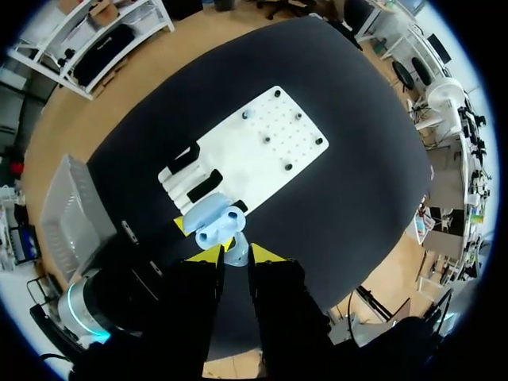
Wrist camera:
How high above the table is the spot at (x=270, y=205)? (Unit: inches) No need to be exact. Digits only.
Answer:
0
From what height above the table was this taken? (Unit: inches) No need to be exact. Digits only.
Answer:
12
